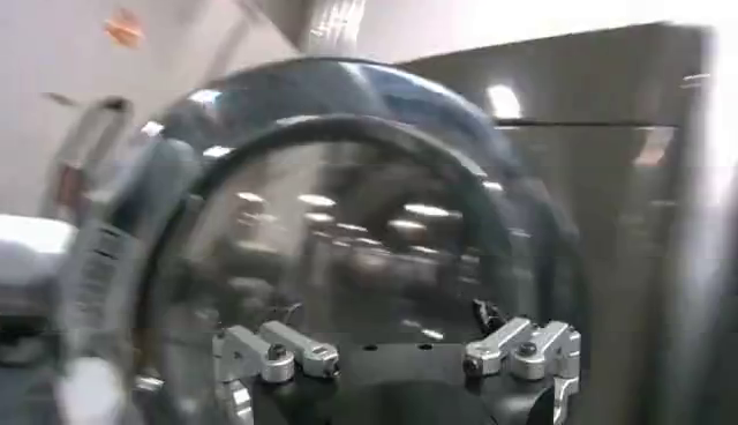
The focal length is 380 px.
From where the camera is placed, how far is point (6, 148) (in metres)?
2.535

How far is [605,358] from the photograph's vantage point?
0.420 meters

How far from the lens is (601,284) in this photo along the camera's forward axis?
1.424 feet
